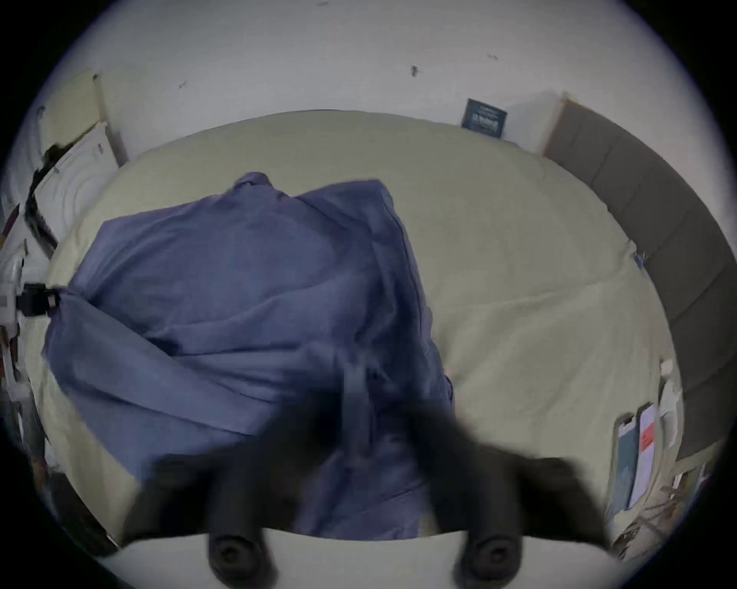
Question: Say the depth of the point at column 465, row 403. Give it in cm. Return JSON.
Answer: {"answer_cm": 11.9}

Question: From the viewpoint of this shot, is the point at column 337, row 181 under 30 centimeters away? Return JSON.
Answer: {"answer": true}

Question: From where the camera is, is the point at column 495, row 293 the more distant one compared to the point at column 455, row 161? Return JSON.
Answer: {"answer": false}

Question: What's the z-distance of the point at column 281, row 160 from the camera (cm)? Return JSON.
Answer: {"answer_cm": 24.8}

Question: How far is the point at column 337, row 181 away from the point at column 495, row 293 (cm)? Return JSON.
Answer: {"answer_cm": 19.4}

